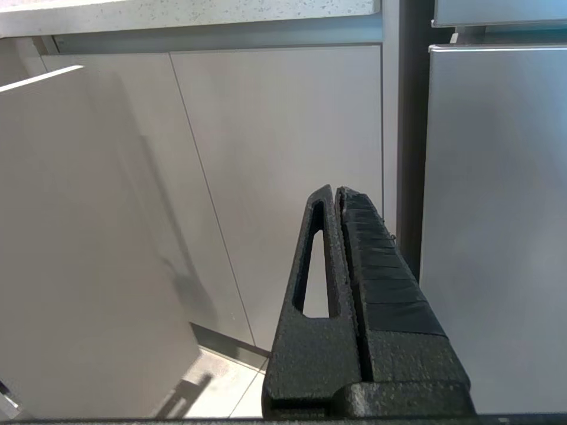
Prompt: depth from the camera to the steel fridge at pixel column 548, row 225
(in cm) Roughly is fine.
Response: 33 cm

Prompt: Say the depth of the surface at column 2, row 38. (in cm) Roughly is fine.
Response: 66 cm

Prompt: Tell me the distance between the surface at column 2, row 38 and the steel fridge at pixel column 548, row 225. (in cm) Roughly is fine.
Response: 86 cm

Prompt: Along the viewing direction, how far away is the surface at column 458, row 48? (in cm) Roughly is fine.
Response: 30 cm

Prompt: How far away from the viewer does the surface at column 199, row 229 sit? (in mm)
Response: 719 mm

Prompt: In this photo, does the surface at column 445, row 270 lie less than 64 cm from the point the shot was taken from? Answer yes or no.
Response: yes

